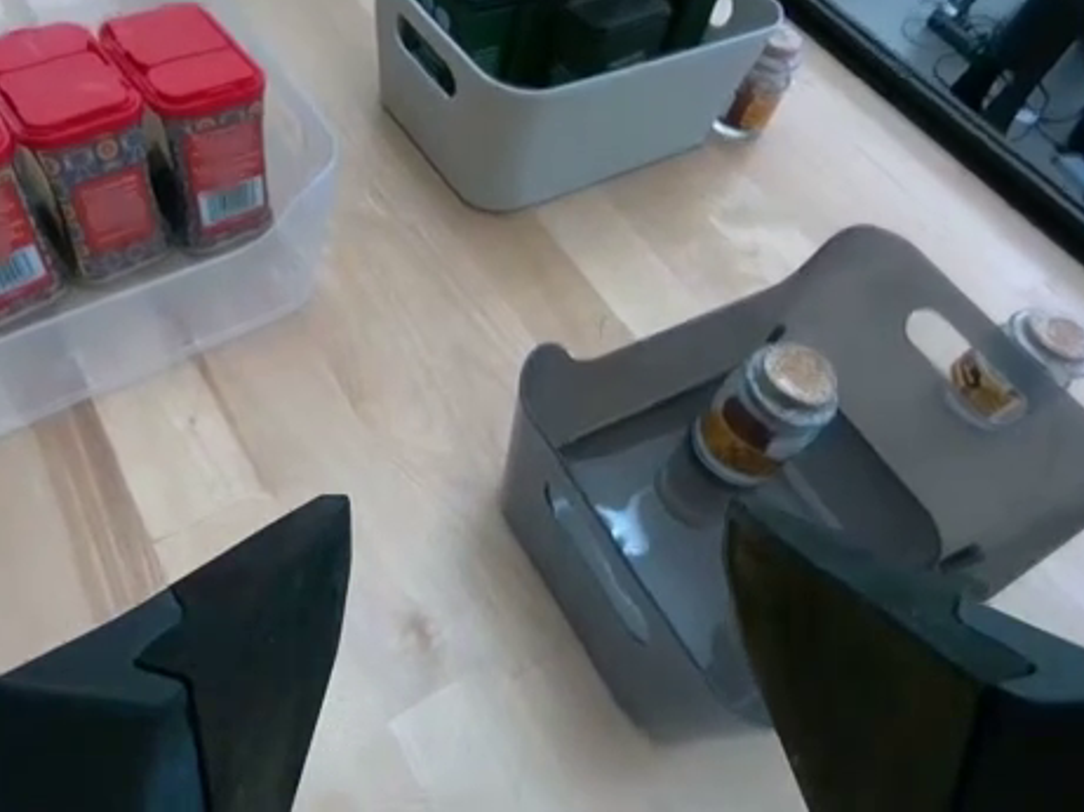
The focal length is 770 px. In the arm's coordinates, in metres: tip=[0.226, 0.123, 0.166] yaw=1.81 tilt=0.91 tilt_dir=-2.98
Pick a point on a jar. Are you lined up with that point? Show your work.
Jar: at (763, 413)
Spot straight below the gripper: (440, 720)
Gap right in the image: about 0.118 m
Gap up in the image: about 0.106 m
Image right, in the arm's axes = (cos(yaw), sin(yaw)) = (cos(1.81), sin(1.81)) = (-0.237, 0.972)
Image up, in the arm's axes = (-sin(yaw), cos(yaw)) = (-0.972, -0.237)
Move = gap right * image right + gap up * image up = 0.118 * (-0.237, 0.972) + 0.106 * (-0.972, -0.237) = (-0.131, 0.090) m
Goal = tip + move = (0.226, 0.123) + (-0.131, 0.090) = (0.095, 0.213) m
Length of the move = sqrt((-0.131)^2 + 0.090^2) = 0.159 m
Lined up (within 0.02 m)? 0.159 >= 0.02, so no
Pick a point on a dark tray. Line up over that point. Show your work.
Dark tray: at (861, 464)
Spot straight below the gripper: (440, 720)
Gap right in the image: about 0.193 m
Gap up in the image: about 0.115 m
Image right, in the arm's axes = (cos(yaw), sin(yaw)) = (cos(1.81), sin(1.81)) = (-0.237, 0.972)
Image up, in the arm's axes = (-sin(yaw), cos(yaw)) = (-0.972, -0.237)
Move = gap right * image right + gap up * image up = 0.193 * (-0.237, 0.972) + 0.115 * (-0.972, -0.237) = (-0.158, 0.160) m
Goal = tip + move = (0.226, 0.123) + (-0.158, 0.160) = (0.068, 0.283) m
Length of the move = sqrt((-0.158)^2 + 0.160^2) = 0.225 m
Already lined up (within 0.02 m)? 0.225 >= 0.02, so no
